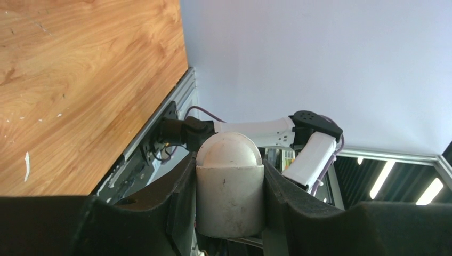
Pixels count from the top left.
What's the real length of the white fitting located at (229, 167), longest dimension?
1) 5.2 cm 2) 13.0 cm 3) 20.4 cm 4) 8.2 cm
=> 1
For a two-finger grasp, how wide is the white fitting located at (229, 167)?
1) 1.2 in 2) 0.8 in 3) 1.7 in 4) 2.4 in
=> 1
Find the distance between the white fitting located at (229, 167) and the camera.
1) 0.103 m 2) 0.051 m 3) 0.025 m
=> 1
